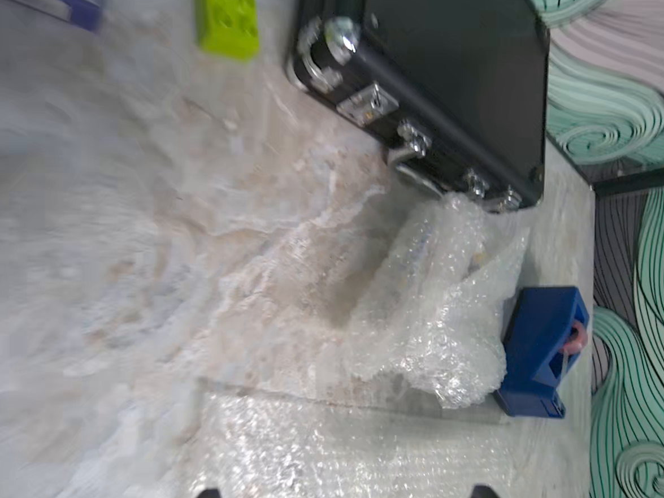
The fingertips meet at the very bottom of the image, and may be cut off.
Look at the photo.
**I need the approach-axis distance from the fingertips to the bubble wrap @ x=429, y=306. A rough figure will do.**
That'd be 7 in.

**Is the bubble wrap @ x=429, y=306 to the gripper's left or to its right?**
Hmm, right.

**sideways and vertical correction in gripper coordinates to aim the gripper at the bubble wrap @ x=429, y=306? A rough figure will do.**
Shift 2 in to the right and 2 in down.

